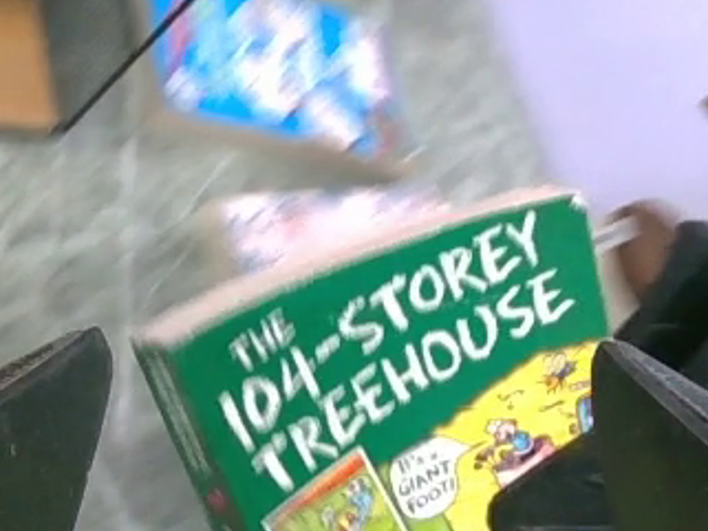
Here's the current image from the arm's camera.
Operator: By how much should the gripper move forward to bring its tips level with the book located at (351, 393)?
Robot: Close to 54 millimetres.
